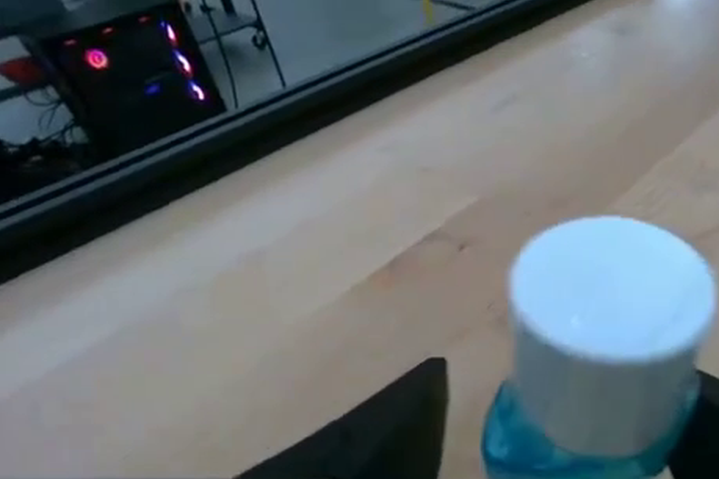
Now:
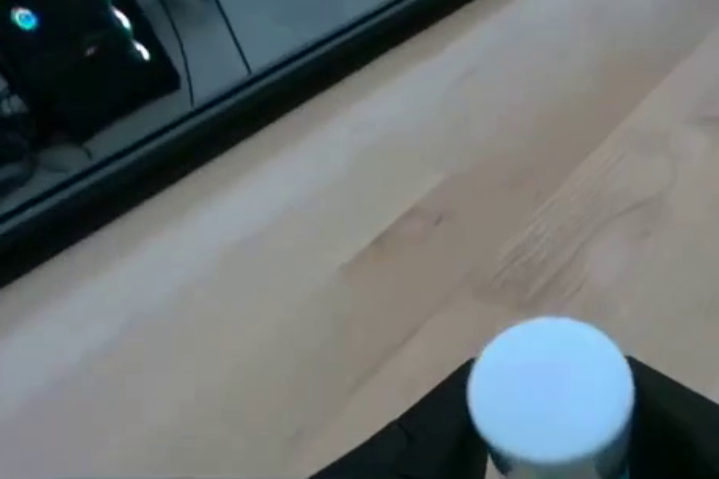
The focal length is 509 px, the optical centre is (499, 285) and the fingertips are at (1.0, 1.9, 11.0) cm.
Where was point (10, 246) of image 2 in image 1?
[14, 241]
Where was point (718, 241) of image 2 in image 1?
out of view
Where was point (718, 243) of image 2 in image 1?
out of view
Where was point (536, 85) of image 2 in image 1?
[577, 116]
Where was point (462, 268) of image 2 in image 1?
[486, 297]
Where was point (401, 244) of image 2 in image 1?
[421, 267]
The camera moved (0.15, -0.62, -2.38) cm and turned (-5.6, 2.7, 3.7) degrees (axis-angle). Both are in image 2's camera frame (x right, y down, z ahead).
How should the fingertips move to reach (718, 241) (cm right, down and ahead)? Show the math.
In image 1: out of view, so can't triangulate
Depth by eye ≈ 20.7 cm
Right of the camera = (x − centre x) × depth ÷ focal length = (718 − 499) × 20.7 ÷ 509 = 8.9 cm
Down from the camera = (y − centre y) × depth ÷ focal length = (241 − 285) × 20.7 ÷ 509 = -1.8 cm
From the fingertips = (right, down, depth) − fingertips = (8.9, -1.8, 20.7) − (1.0, 1.9, 11.0) = (7.9, -3.7, 9.7) cm
Between the fingers? no
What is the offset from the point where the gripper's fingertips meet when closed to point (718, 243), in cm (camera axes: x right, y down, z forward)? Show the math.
In image 1: out of view, so can't triangulate
Depth by eye ≈ 20.7 cm
Right of the camera = (x − centre x) × depth ÷ focal length = (718 − 499) × 20.7 ÷ 509 = 8.9 cm
Down from the camera = (y − centre y) × depth ÷ focal length = (243 − 285) × 20.7 ÷ 509 = -1.7 cm
From the fingertips = (right, down, depth) − fingertips = (8.9, -1.7, 20.7) − (1.0, 1.9, 11.0) = (7.9, -3.6, 9.7) cm
Between the fingers? no
